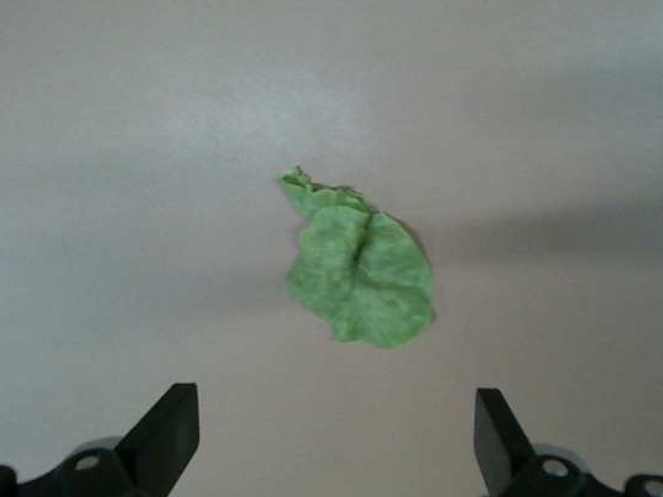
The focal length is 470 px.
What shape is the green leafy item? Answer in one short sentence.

It is irregular, broad and rounded at the lower end and narrower at the upper left.

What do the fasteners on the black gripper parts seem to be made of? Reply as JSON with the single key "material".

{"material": "metal"}

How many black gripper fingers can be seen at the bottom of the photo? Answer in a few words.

Two gripper fingers

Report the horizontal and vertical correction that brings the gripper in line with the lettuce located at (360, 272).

Right: 0.005 m; up: 0.019 m.

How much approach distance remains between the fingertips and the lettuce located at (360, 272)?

0.173 m.

